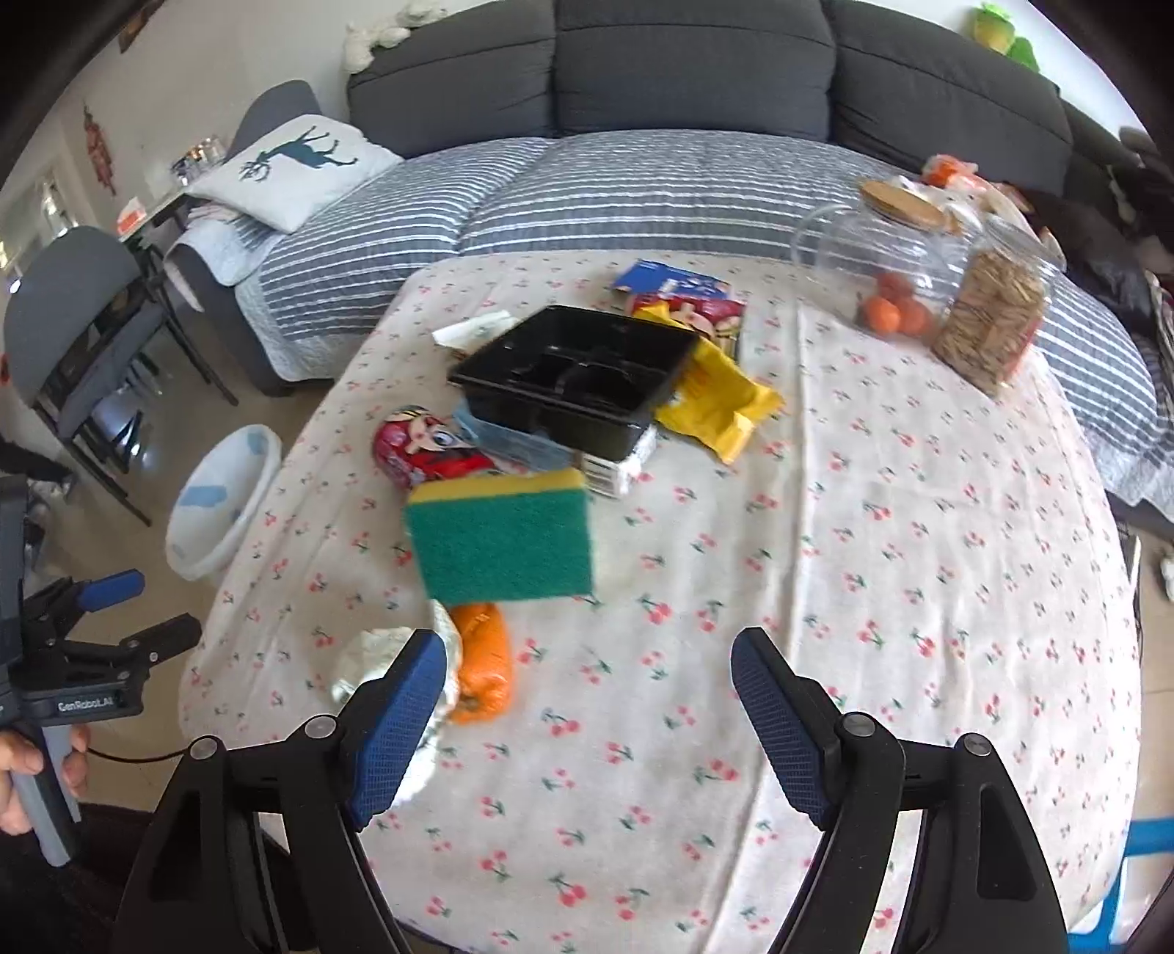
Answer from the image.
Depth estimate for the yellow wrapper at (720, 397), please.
about 27.3 centimetres
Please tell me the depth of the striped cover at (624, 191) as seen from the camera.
about 43.3 centimetres
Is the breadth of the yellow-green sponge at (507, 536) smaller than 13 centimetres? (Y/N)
Y
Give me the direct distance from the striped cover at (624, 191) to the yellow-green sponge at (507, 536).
about 45.9 centimetres
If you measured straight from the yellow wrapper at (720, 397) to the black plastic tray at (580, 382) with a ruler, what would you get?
about 9.1 centimetres
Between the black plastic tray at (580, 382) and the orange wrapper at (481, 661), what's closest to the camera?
the orange wrapper
